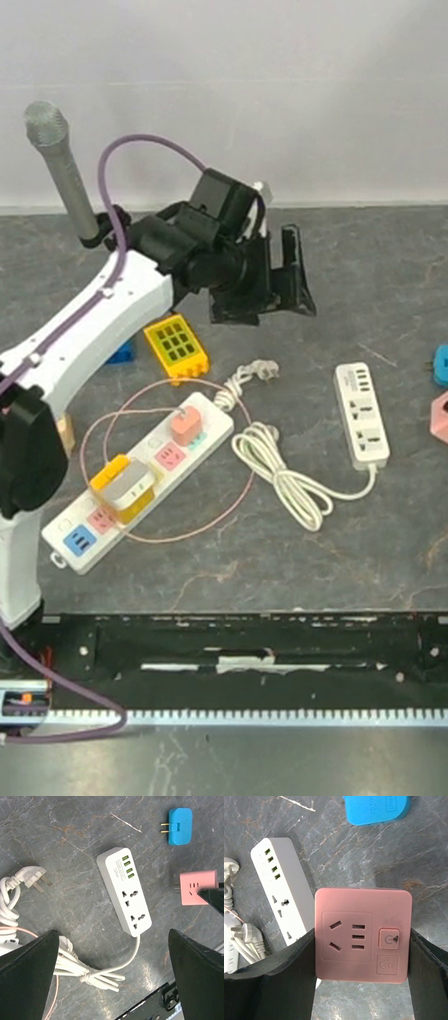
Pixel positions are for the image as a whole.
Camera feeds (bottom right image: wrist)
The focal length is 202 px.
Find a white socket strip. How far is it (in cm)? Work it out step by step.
Pixel: (284, 884)
Edge pixels: (266, 896), (307, 879)
Size in the image = √((307 − 266)² + (896 − 879)²) = 44 px
Actual size ≈ 5.6 cm
Depth = focal length × actual size ÷ size in the image = 202 × 5.6 ÷ 44 = 25.7 cm
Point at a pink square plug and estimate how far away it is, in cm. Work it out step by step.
Pixel: (363, 916)
Edge pixels: (315, 932), (410, 937)
Size in the image = √((410 − 315)² + (937 − 932)²) = 95 px
Actual size ≈ 5.8 cm
Depth = focal length × actual size ÷ size in the image = 202 × 5.8 ÷ 95 = 12.3 cm
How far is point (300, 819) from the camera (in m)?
0.236
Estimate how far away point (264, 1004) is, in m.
0.063
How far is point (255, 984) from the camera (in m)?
0.057
